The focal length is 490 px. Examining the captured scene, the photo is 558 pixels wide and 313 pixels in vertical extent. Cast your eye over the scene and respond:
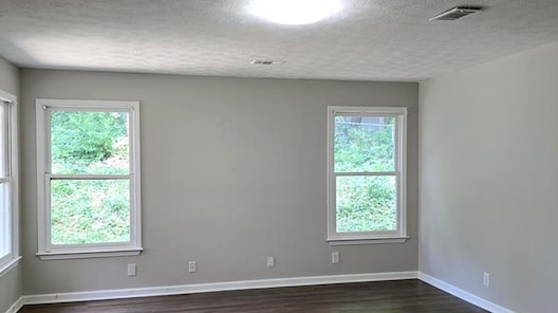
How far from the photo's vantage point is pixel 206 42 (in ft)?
11.9

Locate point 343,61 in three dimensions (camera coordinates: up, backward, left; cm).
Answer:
(85, -440, -58)

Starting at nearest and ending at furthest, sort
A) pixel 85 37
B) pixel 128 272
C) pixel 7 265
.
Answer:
pixel 85 37 → pixel 7 265 → pixel 128 272

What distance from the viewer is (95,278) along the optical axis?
4807mm

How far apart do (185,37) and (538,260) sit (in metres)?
3.25

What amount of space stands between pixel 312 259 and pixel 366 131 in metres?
1.57

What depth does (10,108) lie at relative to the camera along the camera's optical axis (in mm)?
4303

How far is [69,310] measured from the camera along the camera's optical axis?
4.43 m

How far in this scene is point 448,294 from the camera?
5.03 metres

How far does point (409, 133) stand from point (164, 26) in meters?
3.40

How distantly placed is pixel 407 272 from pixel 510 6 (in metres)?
3.62

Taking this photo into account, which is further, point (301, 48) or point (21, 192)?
point (21, 192)

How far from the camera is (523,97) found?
13.5 feet

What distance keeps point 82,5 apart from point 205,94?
7.90 feet

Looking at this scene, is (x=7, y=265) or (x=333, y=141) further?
(x=333, y=141)

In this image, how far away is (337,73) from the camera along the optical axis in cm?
500

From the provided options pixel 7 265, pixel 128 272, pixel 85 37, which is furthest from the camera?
pixel 128 272

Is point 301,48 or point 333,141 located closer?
point 301,48

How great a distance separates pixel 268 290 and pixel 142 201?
163cm

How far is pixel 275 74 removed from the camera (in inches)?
198

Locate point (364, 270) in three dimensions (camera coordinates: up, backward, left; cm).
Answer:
(-130, -557, -97)

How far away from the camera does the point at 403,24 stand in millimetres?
3181

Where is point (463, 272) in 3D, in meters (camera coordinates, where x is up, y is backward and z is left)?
(-1.15, -4.89, -1.84)
